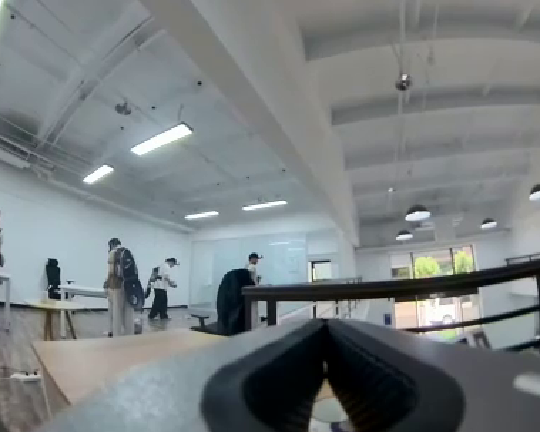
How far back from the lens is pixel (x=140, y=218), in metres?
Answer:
5.18 m, roughly.
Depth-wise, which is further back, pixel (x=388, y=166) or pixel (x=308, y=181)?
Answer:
Pixel (x=388, y=166) is further away.
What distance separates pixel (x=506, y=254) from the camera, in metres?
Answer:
Looks like 3.63 m.
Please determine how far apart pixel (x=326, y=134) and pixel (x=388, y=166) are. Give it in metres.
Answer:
That's roughly 2.09 m.
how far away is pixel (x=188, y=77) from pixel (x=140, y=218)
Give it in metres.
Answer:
The distance is about 3.86 m.
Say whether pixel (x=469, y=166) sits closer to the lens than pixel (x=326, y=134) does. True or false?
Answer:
false
